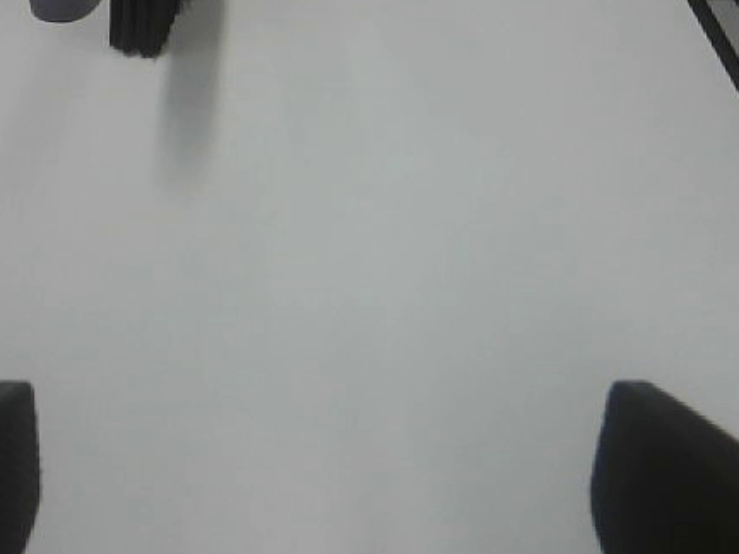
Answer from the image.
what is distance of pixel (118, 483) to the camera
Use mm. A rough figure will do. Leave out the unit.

351

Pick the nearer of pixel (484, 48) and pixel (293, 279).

pixel (293, 279)

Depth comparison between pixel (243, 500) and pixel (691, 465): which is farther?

pixel (243, 500)

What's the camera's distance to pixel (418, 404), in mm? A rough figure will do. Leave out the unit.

384

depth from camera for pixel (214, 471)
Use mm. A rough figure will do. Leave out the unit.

358

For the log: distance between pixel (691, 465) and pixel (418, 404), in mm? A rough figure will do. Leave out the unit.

288

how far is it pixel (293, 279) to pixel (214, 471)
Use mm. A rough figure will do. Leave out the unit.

103

